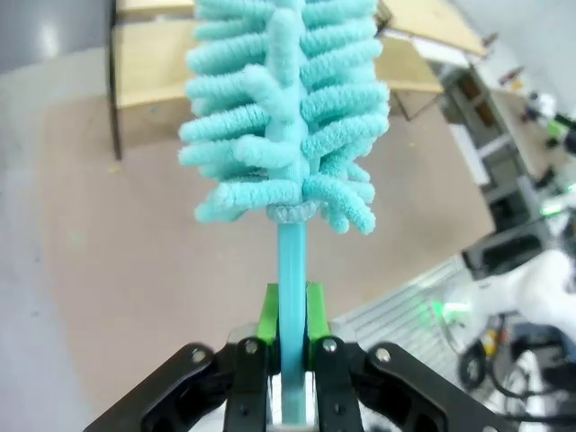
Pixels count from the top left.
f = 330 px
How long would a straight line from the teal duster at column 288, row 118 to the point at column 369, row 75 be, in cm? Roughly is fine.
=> approximately 3 cm
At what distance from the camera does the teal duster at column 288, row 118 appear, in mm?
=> approximately 92 mm
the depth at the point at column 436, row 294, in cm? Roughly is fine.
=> approximately 94 cm
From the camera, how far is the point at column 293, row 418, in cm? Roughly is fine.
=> approximately 12 cm
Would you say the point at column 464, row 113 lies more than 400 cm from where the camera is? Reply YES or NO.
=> NO
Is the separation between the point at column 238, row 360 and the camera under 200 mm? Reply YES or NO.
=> YES
